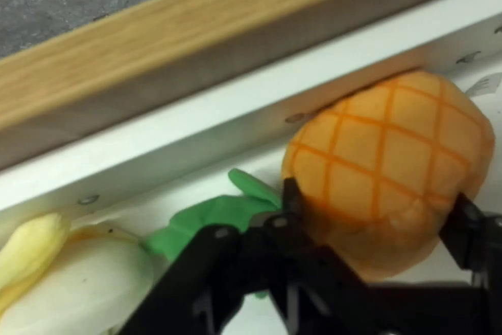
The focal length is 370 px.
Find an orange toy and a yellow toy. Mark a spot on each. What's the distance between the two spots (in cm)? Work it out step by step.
Orange toy: at (384, 160), depth ≈ 14.5 cm
Yellow toy: at (31, 250), depth ≈ 15.5 cm
Difference across the image ≈ 14.8 cm
Depth difference = 15.5 − 14.5 = 1.0 cm
Total distance = √(difference across the image² + depth difference²) = √(14.8² + 1.0²) = 14.8 cm
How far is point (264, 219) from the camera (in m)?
0.133
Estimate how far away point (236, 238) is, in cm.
11.6
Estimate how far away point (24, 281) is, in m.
0.159
